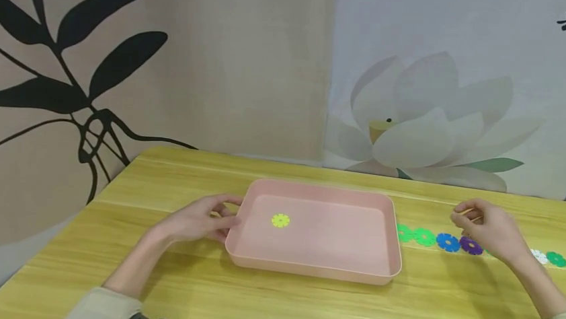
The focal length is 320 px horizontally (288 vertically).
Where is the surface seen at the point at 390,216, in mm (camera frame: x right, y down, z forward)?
(193, 114, 568)

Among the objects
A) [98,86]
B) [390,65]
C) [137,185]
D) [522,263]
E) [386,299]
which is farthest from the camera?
[137,185]

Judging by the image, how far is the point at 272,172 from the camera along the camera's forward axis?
70.2 cm

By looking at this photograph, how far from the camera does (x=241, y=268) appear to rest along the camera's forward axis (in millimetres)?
513

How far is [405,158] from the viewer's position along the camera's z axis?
25.89 inches

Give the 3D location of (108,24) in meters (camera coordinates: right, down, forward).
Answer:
(-0.279, -0.242, 0.540)

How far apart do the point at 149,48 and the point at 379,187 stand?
528 mm

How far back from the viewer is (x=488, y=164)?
0.62 meters

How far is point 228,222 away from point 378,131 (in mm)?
343

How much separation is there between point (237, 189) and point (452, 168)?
1.469 ft

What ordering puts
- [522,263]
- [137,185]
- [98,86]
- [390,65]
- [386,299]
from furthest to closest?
[137,185], [98,86], [390,65], [386,299], [522,263]

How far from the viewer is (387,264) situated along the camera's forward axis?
51.1 cm

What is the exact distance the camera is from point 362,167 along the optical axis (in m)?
0.70

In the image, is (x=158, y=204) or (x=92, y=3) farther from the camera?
(x=158, y=204)

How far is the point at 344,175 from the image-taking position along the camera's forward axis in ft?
2.27

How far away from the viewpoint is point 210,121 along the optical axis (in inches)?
26.71

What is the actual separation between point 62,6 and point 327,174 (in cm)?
53.8

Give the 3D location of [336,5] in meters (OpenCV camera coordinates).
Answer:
(0.081, -0.260, 0.465)

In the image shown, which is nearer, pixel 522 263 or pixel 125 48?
pixel 522 263

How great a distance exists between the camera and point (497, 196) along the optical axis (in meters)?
0.66

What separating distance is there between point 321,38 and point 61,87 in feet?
1.36

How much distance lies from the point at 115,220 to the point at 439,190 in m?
0.62

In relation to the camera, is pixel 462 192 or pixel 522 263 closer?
pixel 522 263
